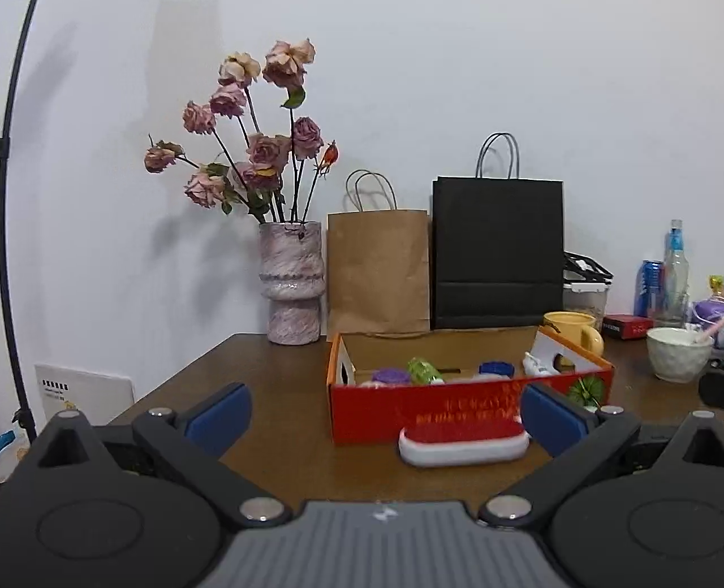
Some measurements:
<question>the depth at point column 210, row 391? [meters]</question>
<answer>0.576</answer>
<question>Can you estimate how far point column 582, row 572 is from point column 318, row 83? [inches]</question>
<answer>37.8</answer>
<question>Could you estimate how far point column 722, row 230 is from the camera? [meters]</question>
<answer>0.792</answer>
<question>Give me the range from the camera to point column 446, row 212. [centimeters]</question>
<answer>76.8</answer>
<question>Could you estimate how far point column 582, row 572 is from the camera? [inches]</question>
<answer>1.6</answer>
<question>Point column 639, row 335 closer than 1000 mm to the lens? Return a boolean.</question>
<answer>true</answer>
